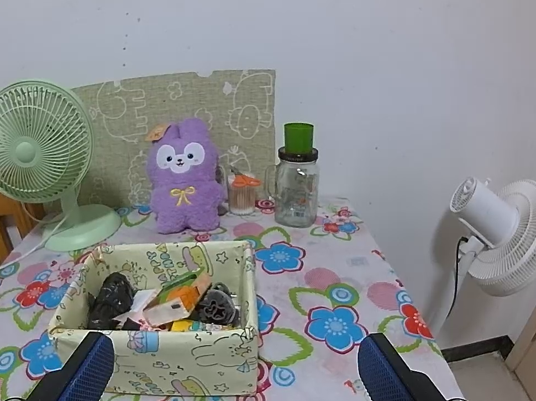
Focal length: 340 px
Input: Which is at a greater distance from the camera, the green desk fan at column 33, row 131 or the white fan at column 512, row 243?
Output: The white fan
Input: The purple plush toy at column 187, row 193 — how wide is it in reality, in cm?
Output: 12.4 centimetres
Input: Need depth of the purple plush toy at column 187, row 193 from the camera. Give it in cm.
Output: 60.3 centimetres
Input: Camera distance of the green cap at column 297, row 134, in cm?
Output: 55.3 centimetres
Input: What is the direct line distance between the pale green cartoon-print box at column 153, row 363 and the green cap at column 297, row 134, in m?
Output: 0.436 metres
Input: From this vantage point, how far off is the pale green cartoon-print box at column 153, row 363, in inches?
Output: 11.3 inches
